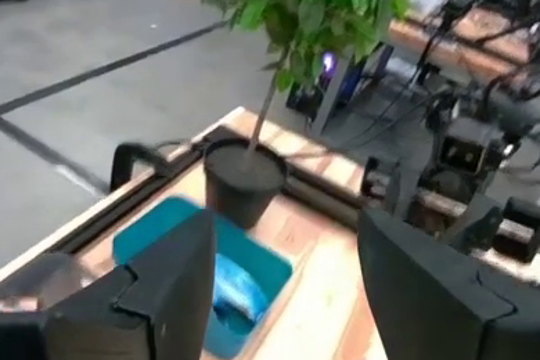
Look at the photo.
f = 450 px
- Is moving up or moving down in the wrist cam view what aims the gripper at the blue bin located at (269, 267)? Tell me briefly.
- Camera frame says down.
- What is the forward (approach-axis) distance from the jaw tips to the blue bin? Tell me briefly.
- Something like 36.3 cm.
